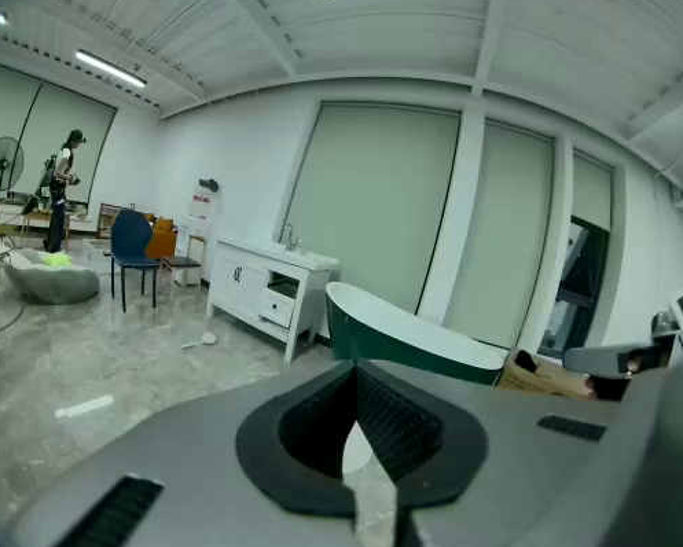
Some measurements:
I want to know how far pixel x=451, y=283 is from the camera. Approximately 156 cm.
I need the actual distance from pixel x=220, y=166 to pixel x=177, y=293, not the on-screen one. About 166 cm, straight-line.
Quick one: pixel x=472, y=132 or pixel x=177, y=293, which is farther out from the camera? Pixel x=177, y=293 is farther.
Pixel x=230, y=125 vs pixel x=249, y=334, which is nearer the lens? It's pixel x=249, y=334.
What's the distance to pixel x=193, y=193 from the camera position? Approximately 216 cm.
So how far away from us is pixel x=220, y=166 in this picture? I'd estimate 232 cm.
